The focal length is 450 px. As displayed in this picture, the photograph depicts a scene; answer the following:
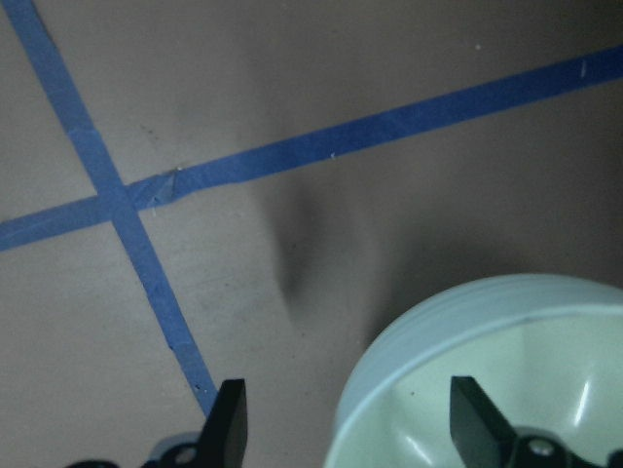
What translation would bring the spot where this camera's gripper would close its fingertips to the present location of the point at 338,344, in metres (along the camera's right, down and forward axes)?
(-0.002, -0.013, 0.024)

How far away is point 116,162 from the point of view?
0.153 m

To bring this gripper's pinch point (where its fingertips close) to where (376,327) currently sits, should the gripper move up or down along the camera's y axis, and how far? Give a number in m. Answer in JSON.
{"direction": "up", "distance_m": 0.021}

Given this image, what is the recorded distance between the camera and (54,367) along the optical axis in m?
0.187

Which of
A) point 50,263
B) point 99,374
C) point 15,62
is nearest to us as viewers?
point 15,62

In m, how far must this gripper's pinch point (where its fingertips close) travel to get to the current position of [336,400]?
0.039

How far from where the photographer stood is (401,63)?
14.2 centimetres

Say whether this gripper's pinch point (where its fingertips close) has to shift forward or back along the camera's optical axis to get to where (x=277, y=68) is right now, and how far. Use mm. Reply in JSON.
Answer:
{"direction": "back", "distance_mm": 18}

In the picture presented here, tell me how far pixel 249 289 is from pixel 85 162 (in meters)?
0.072

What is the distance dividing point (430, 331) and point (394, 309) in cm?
4.3

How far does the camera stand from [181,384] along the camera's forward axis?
0.192m

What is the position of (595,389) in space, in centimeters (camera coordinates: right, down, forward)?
(11.2, 6.2, 18.0)

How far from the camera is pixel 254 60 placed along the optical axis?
0.463 feet

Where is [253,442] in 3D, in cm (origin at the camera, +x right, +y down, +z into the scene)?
(-2.7, 9.4, 20.6)

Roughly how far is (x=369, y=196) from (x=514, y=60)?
0.062 m

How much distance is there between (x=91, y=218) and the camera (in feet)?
0.529

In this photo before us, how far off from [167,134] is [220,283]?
58 millimetres

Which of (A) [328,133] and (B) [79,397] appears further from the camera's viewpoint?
(B) [79,397]

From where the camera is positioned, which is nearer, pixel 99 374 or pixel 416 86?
pixel 416 86

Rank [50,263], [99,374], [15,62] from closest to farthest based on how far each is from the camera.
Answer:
[15,62] < [50,263] < [99,374]

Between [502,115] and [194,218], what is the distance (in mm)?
111

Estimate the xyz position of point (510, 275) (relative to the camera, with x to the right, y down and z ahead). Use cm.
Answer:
(7.0, 1.5, 16.1)

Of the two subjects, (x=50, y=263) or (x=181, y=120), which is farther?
(x=50, y=263)

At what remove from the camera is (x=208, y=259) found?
168mm

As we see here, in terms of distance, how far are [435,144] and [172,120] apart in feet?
0.286

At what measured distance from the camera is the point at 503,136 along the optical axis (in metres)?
0.151

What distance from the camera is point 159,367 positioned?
18.8 cm
